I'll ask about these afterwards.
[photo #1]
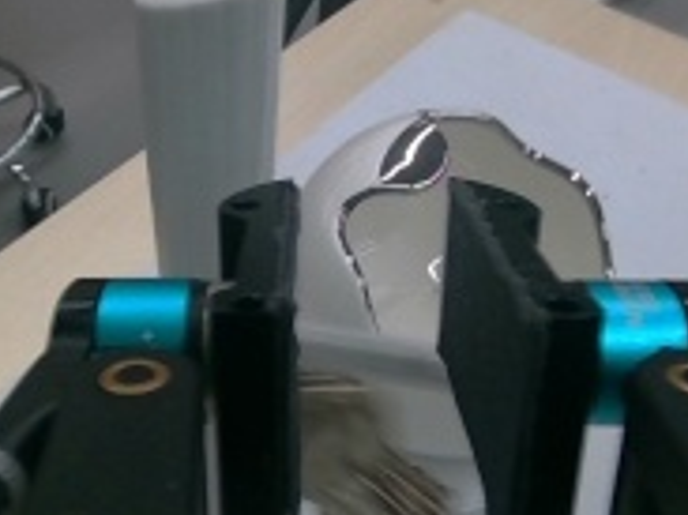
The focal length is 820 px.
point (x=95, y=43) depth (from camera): 154.5 centimeters
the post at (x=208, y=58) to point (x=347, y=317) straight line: 17.0 centimeters
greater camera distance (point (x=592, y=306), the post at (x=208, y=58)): the post at (x=208, y=58)
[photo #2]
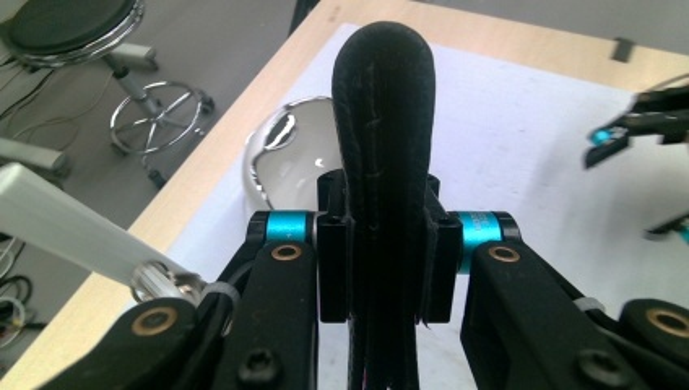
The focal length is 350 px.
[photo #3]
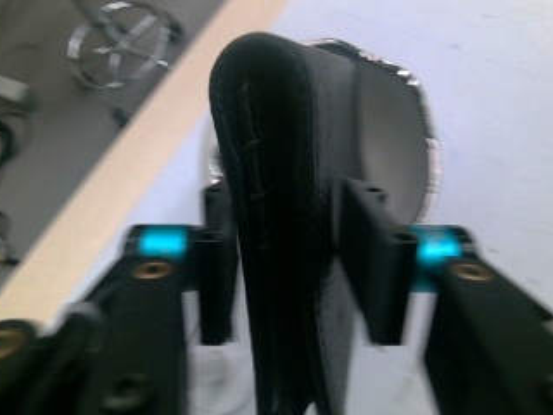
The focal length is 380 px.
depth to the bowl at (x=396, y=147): 21.9 centimeters
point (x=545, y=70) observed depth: 29.4 centimeters
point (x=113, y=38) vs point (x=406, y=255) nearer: point (x=406, y=255)
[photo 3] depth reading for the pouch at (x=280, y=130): 8.9 centimeters
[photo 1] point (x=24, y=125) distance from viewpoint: 123.1 centimeters
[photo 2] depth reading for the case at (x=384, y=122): 7.7 centimeters
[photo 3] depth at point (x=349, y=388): 24.3 centimeters
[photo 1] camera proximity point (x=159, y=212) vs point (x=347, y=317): point (x=159, y=212)
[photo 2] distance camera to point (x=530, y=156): 39.3 centimeters
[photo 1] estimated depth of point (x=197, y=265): 12.2 centimeters
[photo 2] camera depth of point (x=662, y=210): 34.8 centimeters
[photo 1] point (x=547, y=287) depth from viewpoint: 8.5 centimeters
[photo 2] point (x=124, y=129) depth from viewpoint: 131.3 centimeters
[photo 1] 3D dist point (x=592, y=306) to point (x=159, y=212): 6.2 centimeters
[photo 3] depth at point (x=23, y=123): 125.3 centimeters
